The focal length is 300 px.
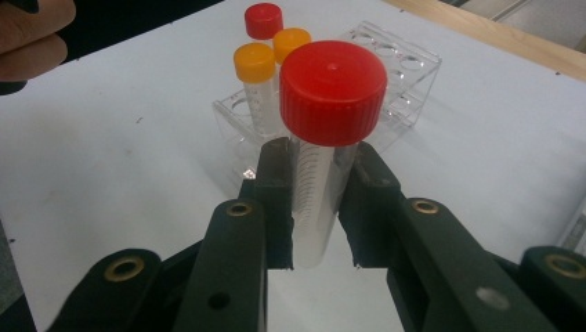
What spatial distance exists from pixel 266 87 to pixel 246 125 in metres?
0.039

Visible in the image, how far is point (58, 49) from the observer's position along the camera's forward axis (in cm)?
15.6

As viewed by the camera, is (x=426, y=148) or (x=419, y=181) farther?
(x=426, y=148)

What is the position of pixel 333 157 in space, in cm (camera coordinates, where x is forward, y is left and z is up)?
(6.2, -0.9, 0.2)

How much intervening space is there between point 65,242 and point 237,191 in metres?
0.131

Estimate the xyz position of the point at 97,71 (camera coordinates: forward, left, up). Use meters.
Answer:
(0.346, 0.227, 0.110)

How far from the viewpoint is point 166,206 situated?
238 mm

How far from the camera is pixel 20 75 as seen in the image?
146 mm

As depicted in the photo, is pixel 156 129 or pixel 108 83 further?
pixel 108 83

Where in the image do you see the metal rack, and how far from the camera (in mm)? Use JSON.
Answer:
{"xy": [574, 224], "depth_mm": 204}

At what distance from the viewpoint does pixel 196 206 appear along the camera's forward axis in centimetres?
23.7

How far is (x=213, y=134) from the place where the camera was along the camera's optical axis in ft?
0.927

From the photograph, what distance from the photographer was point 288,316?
18.8cm

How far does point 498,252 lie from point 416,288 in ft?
0.613

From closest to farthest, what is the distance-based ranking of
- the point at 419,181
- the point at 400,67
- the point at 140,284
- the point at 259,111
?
the point at 140,284 < the point at 259,111 < the point at 400,67 < the point at 419,181

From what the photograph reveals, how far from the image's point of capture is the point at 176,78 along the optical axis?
0.335m

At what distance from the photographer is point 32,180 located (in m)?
0.256

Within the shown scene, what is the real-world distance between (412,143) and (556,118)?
0.145 meters
